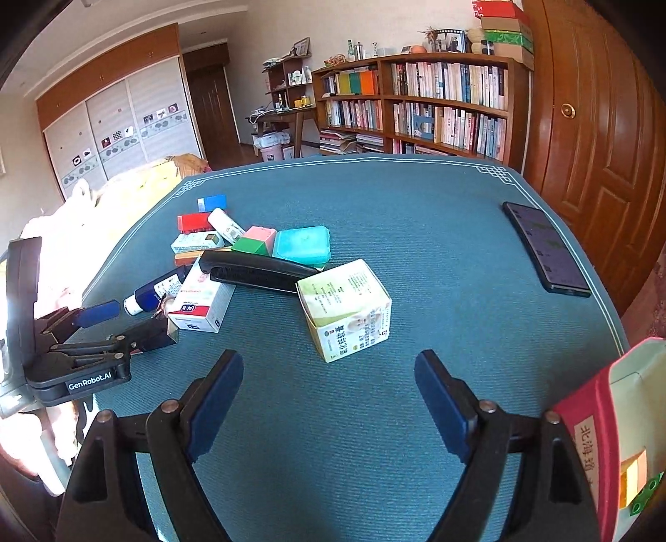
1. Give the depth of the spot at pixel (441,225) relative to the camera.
27.2 cm
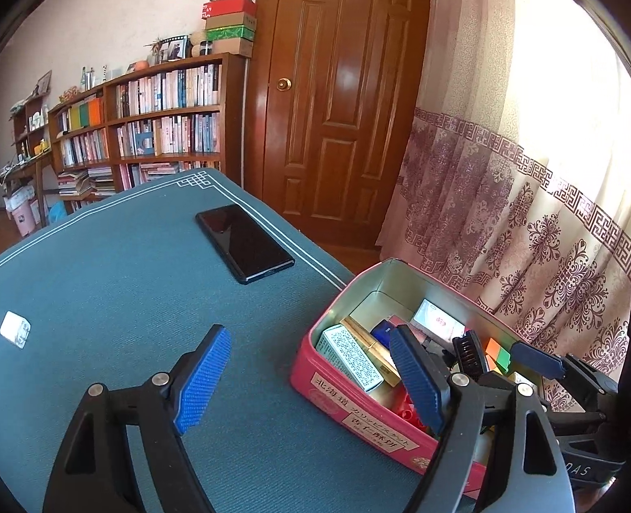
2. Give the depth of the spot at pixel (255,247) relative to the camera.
31.4 cm
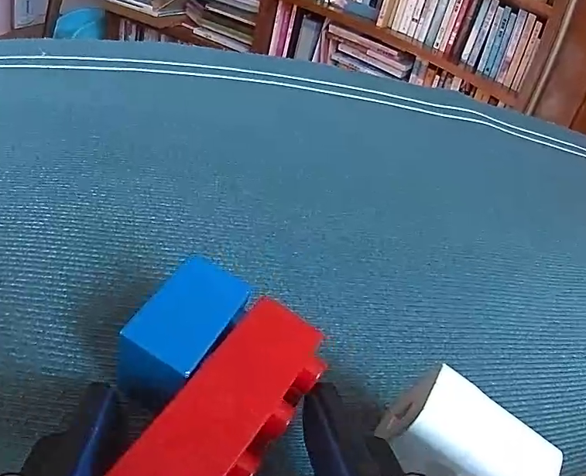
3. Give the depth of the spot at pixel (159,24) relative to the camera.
154.2 cm
